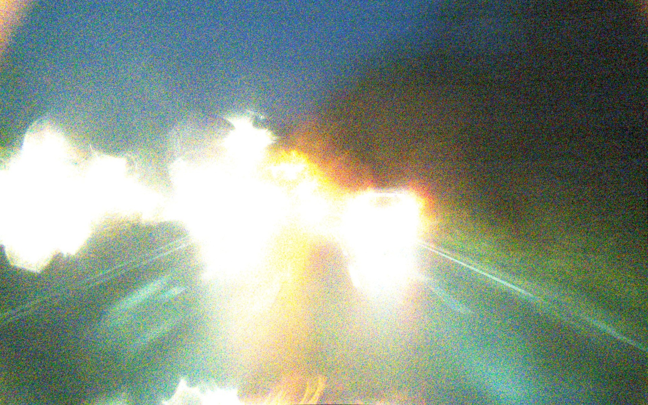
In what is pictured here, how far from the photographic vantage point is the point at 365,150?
16.2 meters

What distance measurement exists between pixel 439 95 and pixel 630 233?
26.3 meters

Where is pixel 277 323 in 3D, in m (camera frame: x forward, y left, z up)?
(7.14, 0.68, -1.55)

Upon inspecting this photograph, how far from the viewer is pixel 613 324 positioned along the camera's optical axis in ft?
22.8

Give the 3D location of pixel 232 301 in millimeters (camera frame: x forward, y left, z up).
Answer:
(8533, 1526, -1525)

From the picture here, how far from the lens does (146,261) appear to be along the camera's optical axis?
14.6 m

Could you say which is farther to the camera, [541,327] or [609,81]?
[609,81]

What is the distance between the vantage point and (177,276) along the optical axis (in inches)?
454

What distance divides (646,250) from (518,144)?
1955 centimetres

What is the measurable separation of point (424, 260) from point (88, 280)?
938 centimetres

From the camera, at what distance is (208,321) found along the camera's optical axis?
702 cm

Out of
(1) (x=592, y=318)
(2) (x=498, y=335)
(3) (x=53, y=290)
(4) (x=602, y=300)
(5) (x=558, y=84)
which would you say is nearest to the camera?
(2) (x=498, y=335)

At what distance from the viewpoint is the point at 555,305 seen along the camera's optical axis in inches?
337

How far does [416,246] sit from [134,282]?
8685 millimetres

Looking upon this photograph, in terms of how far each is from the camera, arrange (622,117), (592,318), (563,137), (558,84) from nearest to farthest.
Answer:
(592,318), (622,117), (558,84), (563,137)

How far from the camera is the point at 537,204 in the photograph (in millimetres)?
22974

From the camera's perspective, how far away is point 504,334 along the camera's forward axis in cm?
657

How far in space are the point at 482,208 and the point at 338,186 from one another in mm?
12501

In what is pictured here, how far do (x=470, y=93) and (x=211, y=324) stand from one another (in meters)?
29.7

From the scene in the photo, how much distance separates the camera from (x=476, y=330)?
6.72 meters

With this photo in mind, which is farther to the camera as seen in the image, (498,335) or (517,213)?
(517,213)

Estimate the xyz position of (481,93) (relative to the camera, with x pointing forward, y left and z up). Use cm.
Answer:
(3485, -972, 642)

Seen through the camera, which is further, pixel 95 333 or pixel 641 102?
pixel 641 102
